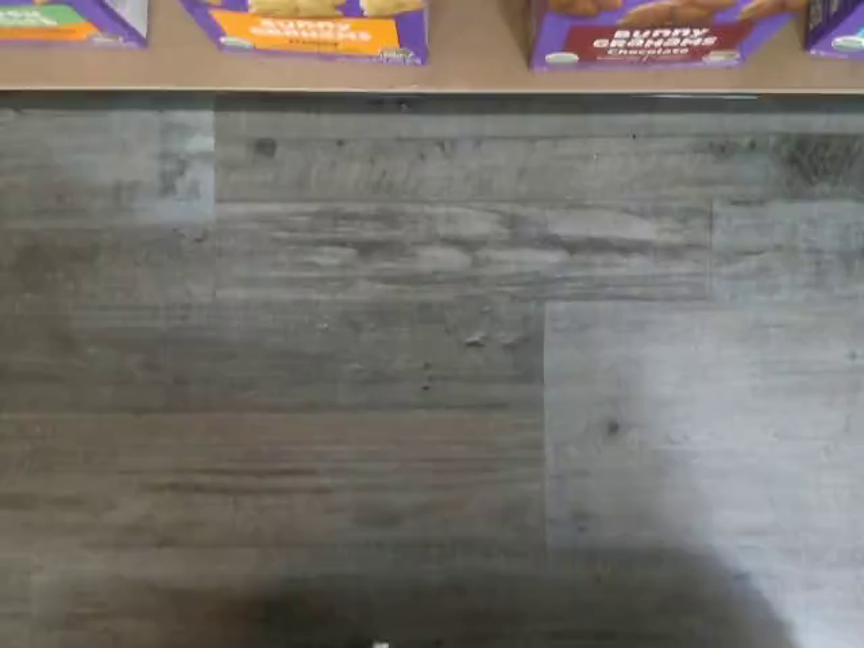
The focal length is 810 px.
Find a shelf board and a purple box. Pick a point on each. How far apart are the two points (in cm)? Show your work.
Shelf board: at (478, 60), depth ≈ 54.4 cm
Purple box: at (338, 30), depth ≈ 47.8 cm
Gap across the image ≈ 8.5 cm
Depth gap = 54.4 − 47.8 = 6.6 cm
Distance = √(gap across the image² + depth gap²) = √(8.5² + 6.6²) = 10.8 cm
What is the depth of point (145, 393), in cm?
61.8
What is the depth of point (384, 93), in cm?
55.6
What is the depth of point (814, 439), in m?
0.613
